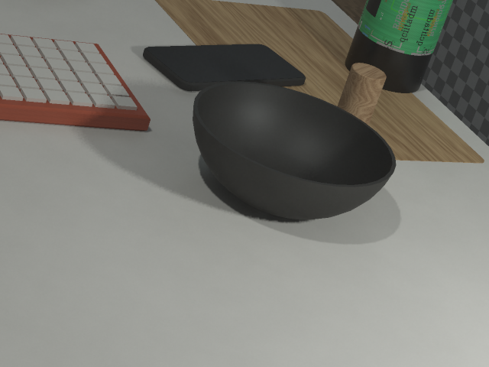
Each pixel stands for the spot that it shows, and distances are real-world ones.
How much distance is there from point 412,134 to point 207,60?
0.639ft

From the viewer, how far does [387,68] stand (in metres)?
1.439

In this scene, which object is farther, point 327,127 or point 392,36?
point 392,36

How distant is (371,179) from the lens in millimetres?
1187

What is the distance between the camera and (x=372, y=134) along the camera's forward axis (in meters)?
1.210

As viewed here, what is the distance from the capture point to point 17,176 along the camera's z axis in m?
1.092

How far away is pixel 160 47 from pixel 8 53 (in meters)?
0.171

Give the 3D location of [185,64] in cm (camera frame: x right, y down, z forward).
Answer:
(-5.1, -10.3, 133.8)

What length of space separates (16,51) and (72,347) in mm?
381

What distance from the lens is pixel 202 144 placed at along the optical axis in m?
1.133

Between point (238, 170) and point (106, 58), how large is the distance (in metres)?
0.231

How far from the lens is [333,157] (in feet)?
4.019

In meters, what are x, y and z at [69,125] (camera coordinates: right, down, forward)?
(-0.134, -0.045, 1.186)

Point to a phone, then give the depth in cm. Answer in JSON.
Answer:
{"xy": [222, 65], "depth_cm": 136.2}

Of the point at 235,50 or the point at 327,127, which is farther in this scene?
the point at 235,50

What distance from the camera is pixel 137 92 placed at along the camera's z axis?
127.9cm

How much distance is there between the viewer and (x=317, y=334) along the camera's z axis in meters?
1.024

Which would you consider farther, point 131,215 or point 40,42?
point 40,42
